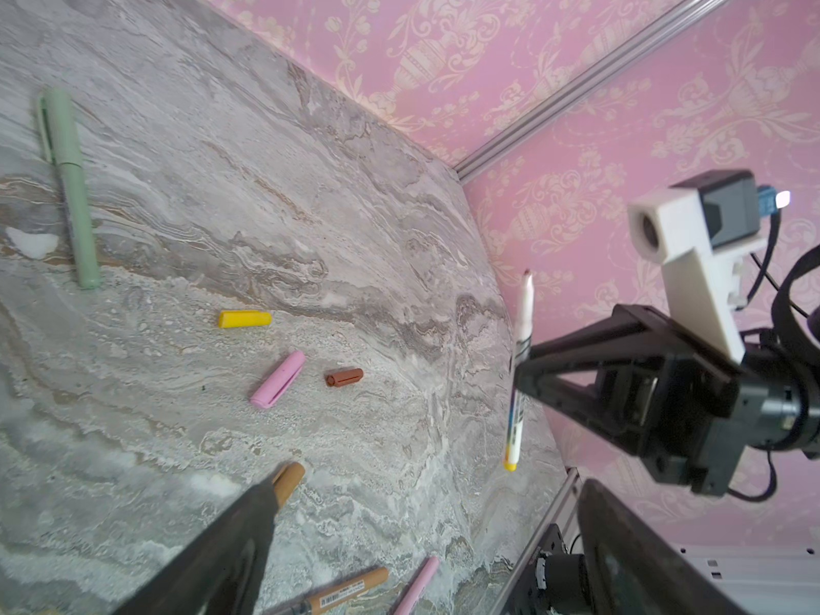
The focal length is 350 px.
Query: Which way should I slide the crop box to centre the pink cap at 268,393, right or left?
Result: Left.
Query: If arms enter from the left and right edges of the photo and the nearer arm always does the grasp, should the left arm take the yellow cap at 233,316?
Result: Yes.
Query: If a hand at the photo's centre reaches for the pink cap at 268,393, does it go left or right?
Result: Left.
